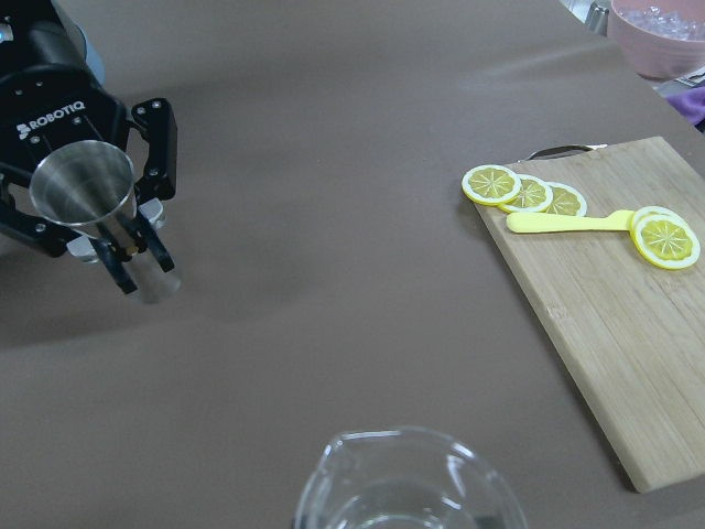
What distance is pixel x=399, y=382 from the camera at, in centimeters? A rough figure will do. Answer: 41 centimeters or so.
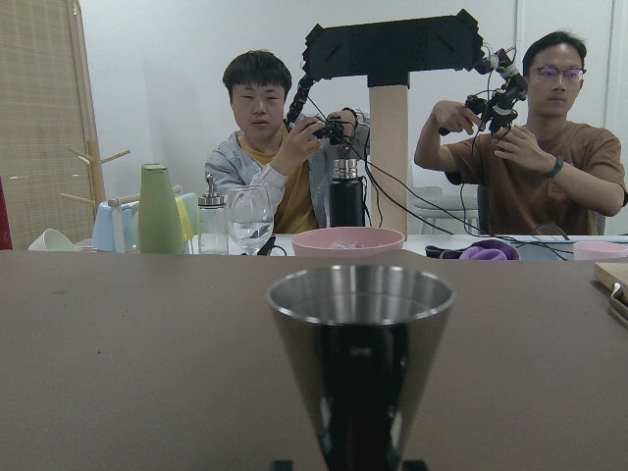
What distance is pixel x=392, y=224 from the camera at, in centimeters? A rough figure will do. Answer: 118 centimeters or so.
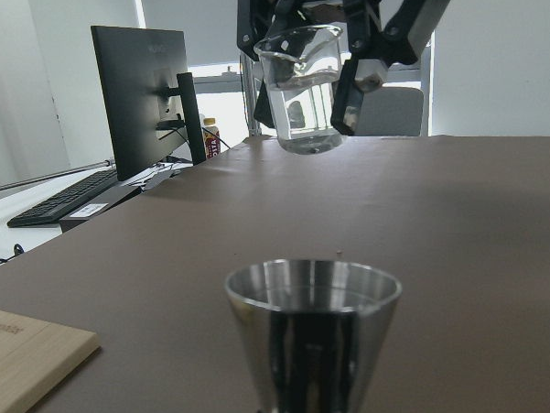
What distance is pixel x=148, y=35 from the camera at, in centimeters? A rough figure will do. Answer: 105 centimeters or so.
